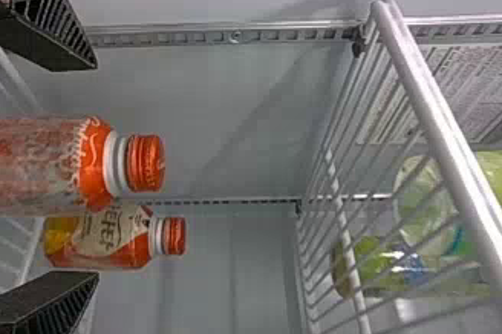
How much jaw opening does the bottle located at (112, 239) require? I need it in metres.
0.056 metres.
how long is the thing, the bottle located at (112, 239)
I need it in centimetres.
12.7 centimetres.
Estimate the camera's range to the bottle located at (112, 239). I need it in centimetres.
30.0 centimetres.
